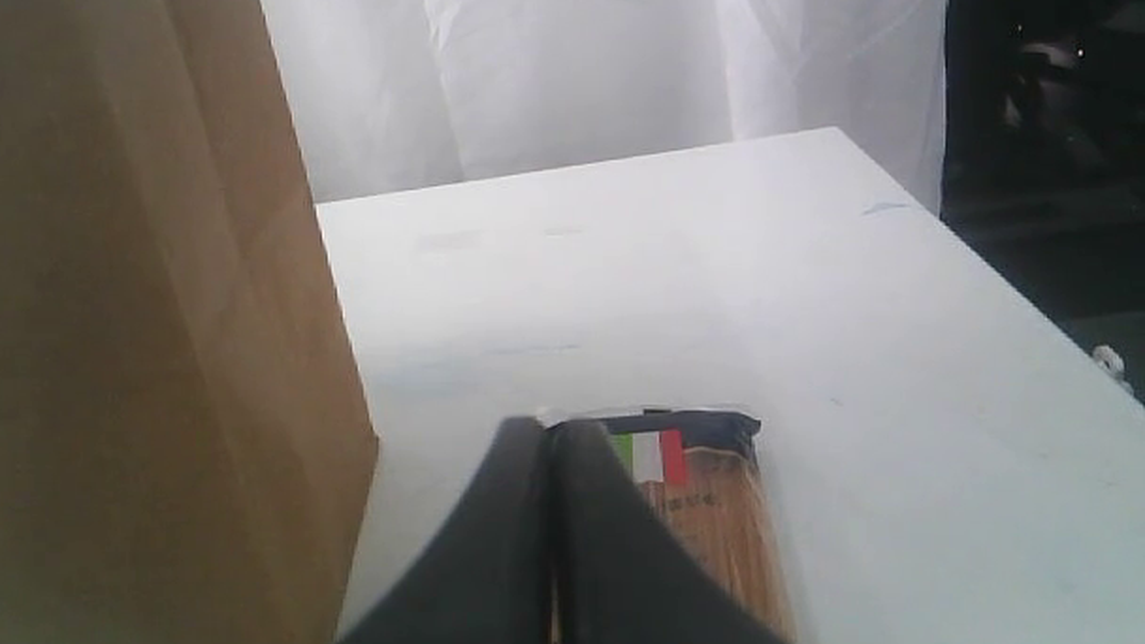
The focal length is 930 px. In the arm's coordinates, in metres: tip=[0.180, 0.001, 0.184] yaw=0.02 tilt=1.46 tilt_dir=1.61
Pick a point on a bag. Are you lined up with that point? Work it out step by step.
Bag: at (159, 441)
Spot straight below the gripper: below the image
Gap right in the image ≈ -0.119 m
Gap up in the image ≈ 0.118 m
Image right, in the arm's axes = (cos(yaw), sin(yaw)) = (cos(0.02), sin(0.02)) = (1.000, 0.020)
Image up, in the arm's axes = (-sin(yaw), cos(yaw)) = (-0.020, 1.000)
Move = gap right × image right + gap up × image up = -0.119 × (1.000, 0.020) + 0.118 × (-0.020, 1.000) = (-0.121, 0.116) m
New position = tip + move = (0.180, 0.001) + (-0.121, 0.116) = (0.059, 0.117) m
Length of the move = √((-0.121)² + 0.116²) = 0.168 m
Lined up (within 0.02 m)? 0.168 ≥ 0.02, so no
